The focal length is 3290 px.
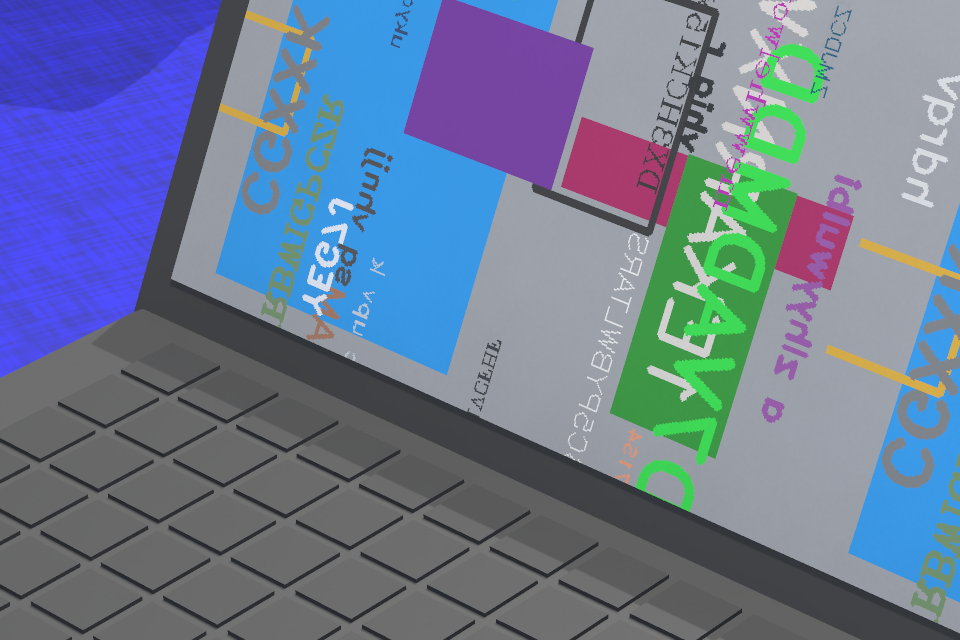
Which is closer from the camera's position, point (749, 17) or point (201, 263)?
point (749, 17)

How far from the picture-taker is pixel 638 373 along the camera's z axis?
0.69m

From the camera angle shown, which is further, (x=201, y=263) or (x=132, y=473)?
(x=201, y=263)

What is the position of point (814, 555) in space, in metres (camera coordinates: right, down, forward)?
(0.067, 0.047, 0.660)

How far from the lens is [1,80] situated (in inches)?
36.32

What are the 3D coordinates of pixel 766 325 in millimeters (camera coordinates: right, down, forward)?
(58, 1, 670)

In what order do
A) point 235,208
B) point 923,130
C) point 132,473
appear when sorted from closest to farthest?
point 923,130 < point 132,473 < point 235,208

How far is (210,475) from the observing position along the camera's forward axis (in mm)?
710

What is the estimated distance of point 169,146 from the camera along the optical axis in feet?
2.90

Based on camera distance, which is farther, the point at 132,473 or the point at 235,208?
the point at 235,208

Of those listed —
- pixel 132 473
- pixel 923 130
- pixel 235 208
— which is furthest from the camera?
pixel 235 208

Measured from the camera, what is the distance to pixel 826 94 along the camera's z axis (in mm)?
665

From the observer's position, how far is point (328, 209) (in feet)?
2.44

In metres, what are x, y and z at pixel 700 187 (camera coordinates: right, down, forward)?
(0.046, -0.027, 0.682)

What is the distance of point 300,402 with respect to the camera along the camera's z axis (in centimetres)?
73.9

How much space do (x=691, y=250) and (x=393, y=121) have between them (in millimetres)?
87

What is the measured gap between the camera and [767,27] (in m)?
0.67

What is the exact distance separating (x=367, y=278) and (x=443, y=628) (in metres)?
0.11

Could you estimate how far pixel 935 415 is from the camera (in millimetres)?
645

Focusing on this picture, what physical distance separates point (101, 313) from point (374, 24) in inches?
4.46

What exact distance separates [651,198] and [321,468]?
94 mm

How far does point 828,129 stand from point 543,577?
10.8cm

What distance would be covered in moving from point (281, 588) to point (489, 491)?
2.16 inches
